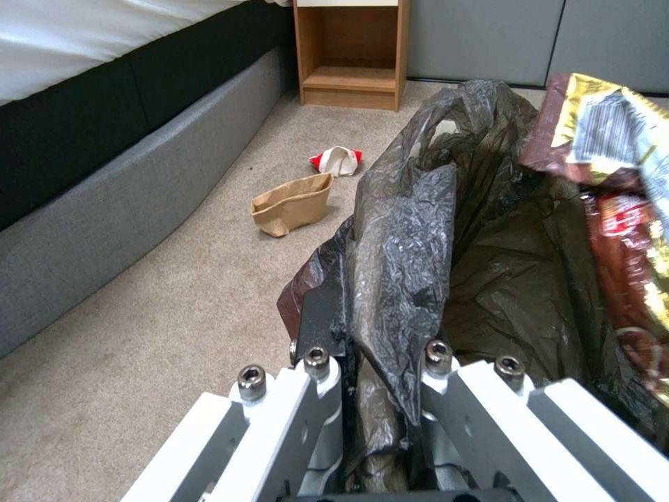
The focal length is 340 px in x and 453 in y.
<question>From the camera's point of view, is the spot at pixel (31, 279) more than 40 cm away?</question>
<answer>yes</answer>
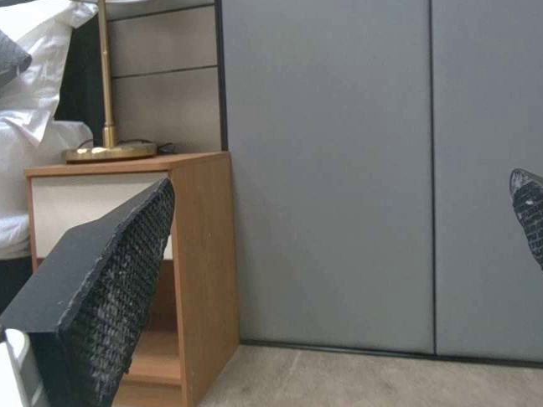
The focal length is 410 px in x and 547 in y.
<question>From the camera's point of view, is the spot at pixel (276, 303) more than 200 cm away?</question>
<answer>no</answer>
